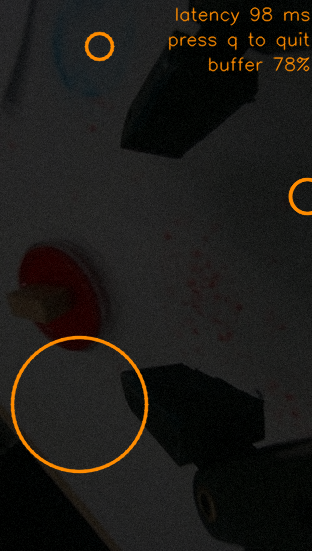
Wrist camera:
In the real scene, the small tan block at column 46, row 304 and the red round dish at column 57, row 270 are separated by 2.7 cm, point to point.
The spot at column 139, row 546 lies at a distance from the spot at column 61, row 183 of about 35.7 cm.
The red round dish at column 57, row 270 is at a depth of 18.0 cm.
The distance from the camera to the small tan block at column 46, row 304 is 16.2 cm.
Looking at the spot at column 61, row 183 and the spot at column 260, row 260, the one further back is the spot at column 61, row 183.
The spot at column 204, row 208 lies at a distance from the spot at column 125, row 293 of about 7.4 cm.
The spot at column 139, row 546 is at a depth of 28.9 cm.
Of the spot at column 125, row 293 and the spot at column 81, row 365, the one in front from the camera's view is the spot at column 125, row 293.
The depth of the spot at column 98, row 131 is 14.6 cm.
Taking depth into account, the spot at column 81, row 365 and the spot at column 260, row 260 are 17.0 cm apart.
